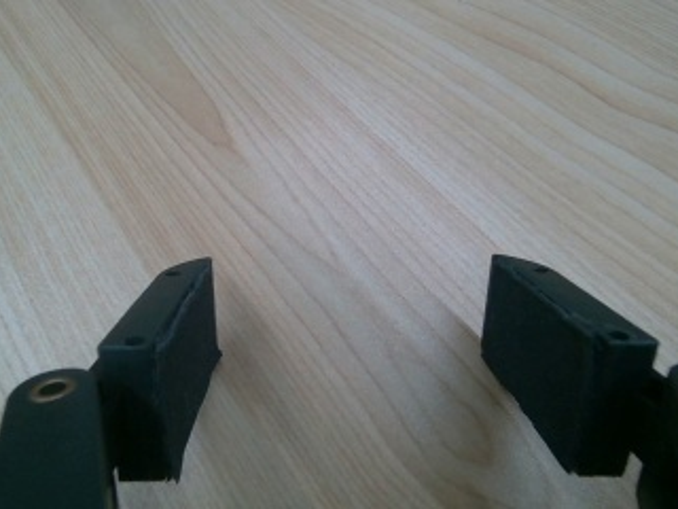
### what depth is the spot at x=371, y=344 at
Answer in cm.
Approximately 10.9 centimeters

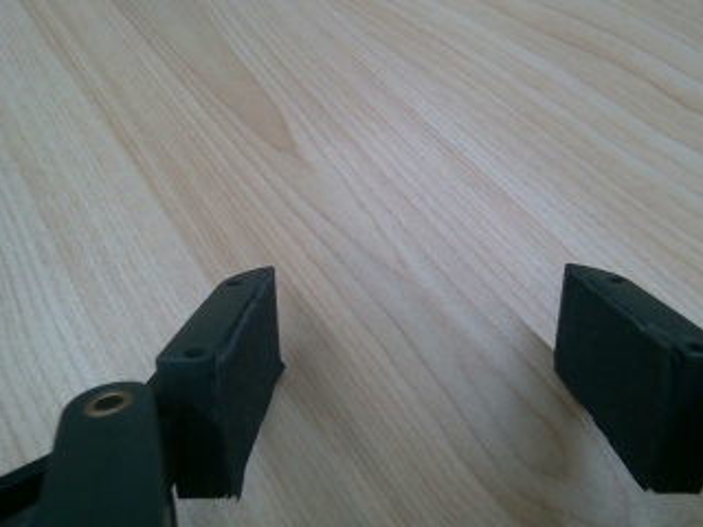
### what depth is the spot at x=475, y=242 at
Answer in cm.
Approximately 12.3 centimeters

